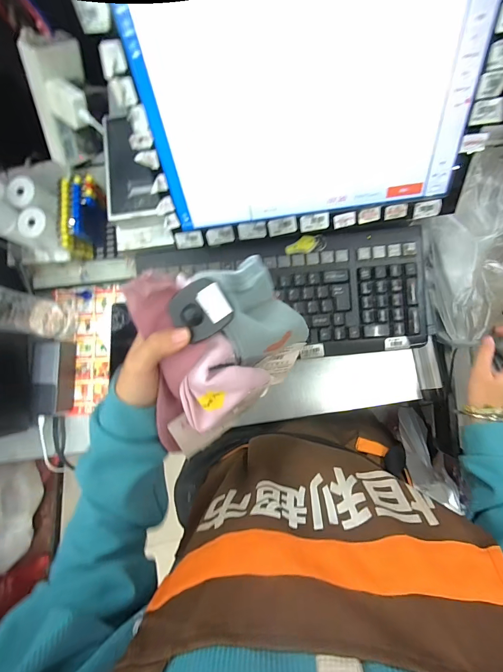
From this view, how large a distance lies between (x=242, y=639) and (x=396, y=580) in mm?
109

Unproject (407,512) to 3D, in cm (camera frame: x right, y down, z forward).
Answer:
(13.3, 15.0, 28.0)

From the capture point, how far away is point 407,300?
429mm

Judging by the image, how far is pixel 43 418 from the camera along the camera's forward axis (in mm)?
591

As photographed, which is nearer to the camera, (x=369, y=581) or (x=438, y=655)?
(x=438, y=655)

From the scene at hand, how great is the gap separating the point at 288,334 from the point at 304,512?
0.169 metres

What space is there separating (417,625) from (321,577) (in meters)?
0.059

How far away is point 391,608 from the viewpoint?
0.207 metres

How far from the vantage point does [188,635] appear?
197mm

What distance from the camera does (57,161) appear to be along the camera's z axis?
57.5 centimetres

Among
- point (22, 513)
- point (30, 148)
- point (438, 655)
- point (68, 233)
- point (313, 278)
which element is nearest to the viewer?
point (438, 655)

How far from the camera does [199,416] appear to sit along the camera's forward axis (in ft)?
0.926

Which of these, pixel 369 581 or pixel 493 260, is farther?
pixel 493 260

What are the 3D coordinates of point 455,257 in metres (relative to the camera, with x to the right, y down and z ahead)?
(0.290, -0.111, 0.469)

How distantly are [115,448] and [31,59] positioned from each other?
0.539 m

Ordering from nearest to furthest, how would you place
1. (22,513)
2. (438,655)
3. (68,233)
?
1. (438,655)
2. (68,233)
3. (22,513)

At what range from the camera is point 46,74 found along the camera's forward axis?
18.24 inches

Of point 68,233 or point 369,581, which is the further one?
point 68,233

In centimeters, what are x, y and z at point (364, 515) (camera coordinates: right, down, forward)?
(9.6, 15.3, 28.1)

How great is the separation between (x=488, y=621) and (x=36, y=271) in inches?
29.31

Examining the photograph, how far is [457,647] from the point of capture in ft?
0.611

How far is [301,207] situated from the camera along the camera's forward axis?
38.4cm

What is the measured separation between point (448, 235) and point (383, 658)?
0.478 metres
